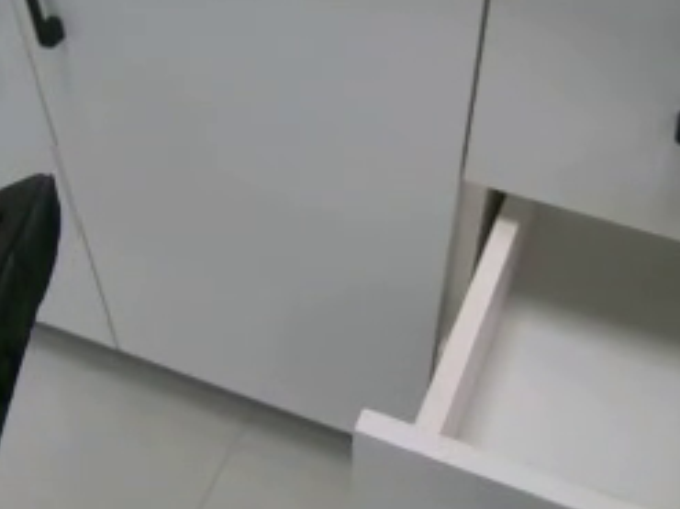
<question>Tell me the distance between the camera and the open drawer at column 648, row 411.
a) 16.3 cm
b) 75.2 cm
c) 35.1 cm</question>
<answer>b) 75.2 cm</answer>
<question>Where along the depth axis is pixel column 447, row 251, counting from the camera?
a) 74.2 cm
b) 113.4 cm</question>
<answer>a) 74.2 cm</answer>
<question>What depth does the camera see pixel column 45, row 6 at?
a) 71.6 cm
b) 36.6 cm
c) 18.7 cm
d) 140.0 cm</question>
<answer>a) 71.6 cm</answer>
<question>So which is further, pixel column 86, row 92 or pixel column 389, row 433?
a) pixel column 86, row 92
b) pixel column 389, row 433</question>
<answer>a) pixel column 86, row 92</answer>
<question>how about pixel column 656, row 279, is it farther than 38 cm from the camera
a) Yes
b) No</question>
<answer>a) Yes</answer>
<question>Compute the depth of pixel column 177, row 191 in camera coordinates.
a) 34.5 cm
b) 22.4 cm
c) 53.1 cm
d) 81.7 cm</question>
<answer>d) 81.7 cm</answer>
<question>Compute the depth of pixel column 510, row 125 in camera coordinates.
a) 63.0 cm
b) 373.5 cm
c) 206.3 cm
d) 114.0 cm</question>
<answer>a) 63.0 cm</answer>
